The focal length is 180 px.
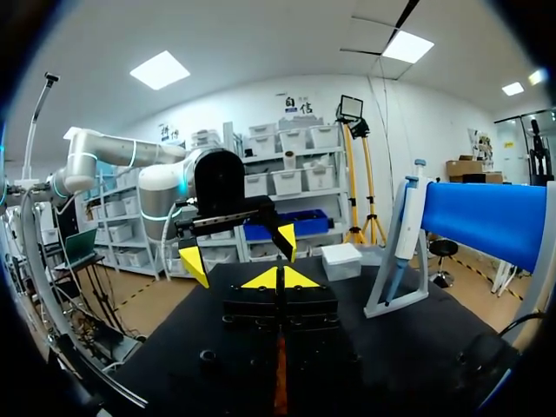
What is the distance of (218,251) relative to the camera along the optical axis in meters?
2.102

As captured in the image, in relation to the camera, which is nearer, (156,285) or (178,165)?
(178,165)

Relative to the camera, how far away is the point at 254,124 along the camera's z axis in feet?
7.506

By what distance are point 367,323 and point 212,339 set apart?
0.318 meters

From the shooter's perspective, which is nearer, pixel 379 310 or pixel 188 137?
pixel 379 310

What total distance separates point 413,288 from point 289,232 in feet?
1.284

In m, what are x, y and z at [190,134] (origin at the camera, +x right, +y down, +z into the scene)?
(-1.350, -1.023, 2.343)

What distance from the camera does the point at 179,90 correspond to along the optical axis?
198.1 cm

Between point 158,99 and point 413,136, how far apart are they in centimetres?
396.2

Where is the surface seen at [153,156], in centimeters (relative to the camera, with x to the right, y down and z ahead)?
(-47.0, -17.0, 53.6)

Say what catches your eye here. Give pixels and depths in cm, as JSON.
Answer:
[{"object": "white box", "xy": [340, 259], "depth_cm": 47.8}, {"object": "pipette", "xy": [401, 235], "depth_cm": 21.5}]

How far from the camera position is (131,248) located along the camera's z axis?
229.7 centimetres

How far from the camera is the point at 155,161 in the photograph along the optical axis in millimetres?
550

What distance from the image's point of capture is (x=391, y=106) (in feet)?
7.043

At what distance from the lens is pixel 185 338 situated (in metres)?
0.272

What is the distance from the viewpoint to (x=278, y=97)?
2.234 metres

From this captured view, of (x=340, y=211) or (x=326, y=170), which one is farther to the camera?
(x=340, y=211)

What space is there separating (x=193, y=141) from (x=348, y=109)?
1704 millimetres
